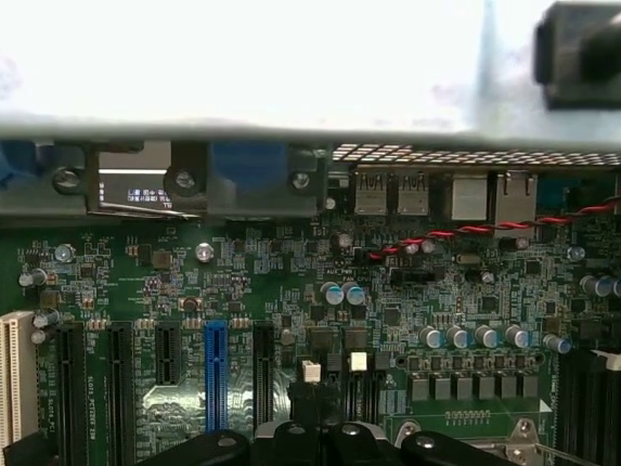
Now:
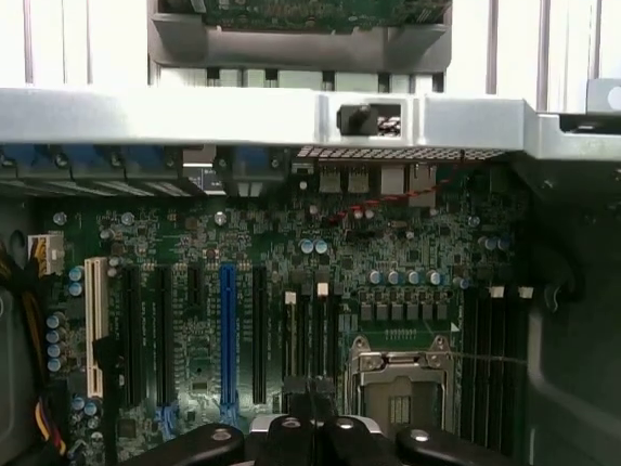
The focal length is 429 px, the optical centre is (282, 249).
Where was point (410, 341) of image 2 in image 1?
[480, 428]
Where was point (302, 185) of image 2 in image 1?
[329, 204]
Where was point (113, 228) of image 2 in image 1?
[43, 267]
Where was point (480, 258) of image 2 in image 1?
[583, 307]
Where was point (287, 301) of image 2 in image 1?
[307, 378]
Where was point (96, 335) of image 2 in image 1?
[14, 432]
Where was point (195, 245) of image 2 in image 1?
[167, 292]
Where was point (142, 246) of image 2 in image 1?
[88, 294]
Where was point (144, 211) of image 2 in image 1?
[91, 242]
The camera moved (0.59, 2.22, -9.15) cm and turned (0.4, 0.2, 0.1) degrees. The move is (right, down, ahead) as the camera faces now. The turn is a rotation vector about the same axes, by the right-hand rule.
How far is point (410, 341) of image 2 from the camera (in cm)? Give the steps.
Same point in image 1: (480, 428)
Lens distortion: small
Without the rotation = (480, 428) rotated by (-0.4, -0.2, -0.1) degrees = (479, 431)
Shift in y = 431 - 341 = 90 px
Pixels from centre = 431 - 249 = 182 px
Depth = (focal length * move down - pixels from centre * move ahead) / shift = (429 * 2.22 - 182 * (-9.15)) / 90 = (952.38 - (-1665.3)) / 90 = 2617.68 / 90 = 29.1 cm
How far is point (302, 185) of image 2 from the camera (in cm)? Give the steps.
Same point in image 1: (329, 204)
Lens distortion: small
Without the rotation = (329, 204) rotated by (-0.4, -0.2, -0.1) degrees = (327, 207)
Shift in x = 327 - 302 = 25 px
Pixels from centre = 327 - 282 = 45 px
Depth = (focal length * move right - pixels from centre * move ahead) / shift = (429 * 0.59 - 45 * (-9.15)) / 25 = (253.11 - (-411.75)) / 25 = 664.86 / 25 = 26.6 cm
